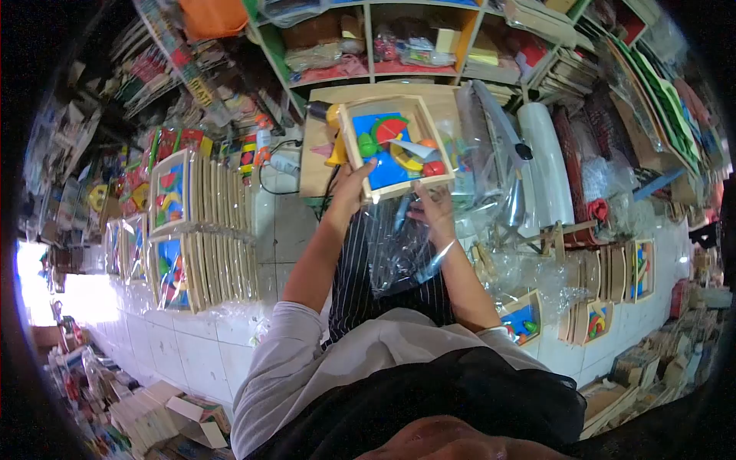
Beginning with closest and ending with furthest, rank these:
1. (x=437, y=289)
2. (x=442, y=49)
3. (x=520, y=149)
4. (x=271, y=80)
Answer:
(x=520, y=149) < (x=437, y=289) < (x=442, y=49) < (x=271, y=80)

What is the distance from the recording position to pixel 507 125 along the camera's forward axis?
46.5cm

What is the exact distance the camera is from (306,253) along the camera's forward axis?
403mm

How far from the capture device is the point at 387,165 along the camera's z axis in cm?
51.0

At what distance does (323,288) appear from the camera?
0.42 metres

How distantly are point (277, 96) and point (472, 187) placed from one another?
38.55 inches

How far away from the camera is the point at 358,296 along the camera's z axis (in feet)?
1.71

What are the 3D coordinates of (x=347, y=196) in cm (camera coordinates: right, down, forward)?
(-5.8, -6.7, 43.5)

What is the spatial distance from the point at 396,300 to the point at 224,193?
0.70m

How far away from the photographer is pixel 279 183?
98.2 centimetres

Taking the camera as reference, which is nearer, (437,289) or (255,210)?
(437,289)

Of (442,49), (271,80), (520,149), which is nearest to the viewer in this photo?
(520,149)

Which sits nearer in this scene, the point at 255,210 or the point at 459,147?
the point at 459,147

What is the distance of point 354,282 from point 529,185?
0.71 m

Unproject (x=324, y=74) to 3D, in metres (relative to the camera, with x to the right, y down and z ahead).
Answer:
(-0.182, -0.526, 0.643)

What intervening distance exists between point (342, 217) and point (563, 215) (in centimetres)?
71.2

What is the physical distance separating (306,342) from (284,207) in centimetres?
81.1

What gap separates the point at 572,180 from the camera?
71.7cm

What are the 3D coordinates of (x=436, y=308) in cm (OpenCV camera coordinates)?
(13.0, 17.3, 50.5)

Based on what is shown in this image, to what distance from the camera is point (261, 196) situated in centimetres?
96.8

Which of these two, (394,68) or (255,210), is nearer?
(394,68)

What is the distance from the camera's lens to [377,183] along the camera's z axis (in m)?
0.51

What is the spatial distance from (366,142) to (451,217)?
0.24 metres
